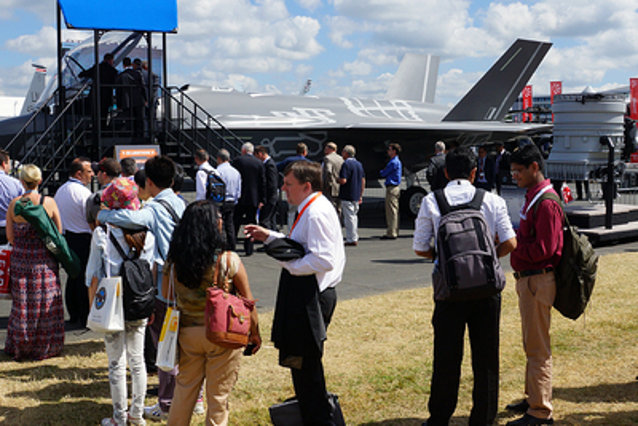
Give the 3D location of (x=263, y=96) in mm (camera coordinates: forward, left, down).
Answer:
(19704, 1639, -3444)

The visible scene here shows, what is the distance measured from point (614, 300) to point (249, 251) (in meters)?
6.15

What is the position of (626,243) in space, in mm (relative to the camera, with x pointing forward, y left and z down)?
(12694, -5835, 584)

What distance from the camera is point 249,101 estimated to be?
19.1 metres

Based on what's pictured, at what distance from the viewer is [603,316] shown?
7.32m

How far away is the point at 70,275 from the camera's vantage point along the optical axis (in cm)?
614

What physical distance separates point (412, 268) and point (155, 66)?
27.2 ft

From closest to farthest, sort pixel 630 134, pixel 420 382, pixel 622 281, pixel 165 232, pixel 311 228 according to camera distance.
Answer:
pixel 311 228 < pixel 165 232 < pixel 420 382 < pixel 622 281 < pixel 630 134

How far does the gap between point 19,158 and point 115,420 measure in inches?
404

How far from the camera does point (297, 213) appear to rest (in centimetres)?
391

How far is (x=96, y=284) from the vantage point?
14.1 feet

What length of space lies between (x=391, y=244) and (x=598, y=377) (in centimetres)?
764

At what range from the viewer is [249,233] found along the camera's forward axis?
12.0ft

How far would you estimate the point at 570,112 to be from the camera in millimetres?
12165

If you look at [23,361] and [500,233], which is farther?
[23,361]

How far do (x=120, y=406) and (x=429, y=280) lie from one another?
5880 mm

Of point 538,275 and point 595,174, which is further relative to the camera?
point 595,174

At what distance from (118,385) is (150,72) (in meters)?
9.26

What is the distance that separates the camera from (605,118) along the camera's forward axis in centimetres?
1195

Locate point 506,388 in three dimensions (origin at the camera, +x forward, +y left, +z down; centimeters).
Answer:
(531, -151, 142)

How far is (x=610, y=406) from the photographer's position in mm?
4902

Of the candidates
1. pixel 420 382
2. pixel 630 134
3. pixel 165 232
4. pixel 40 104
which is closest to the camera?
pixel 165 232

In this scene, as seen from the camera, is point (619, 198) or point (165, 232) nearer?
point (165, 232)
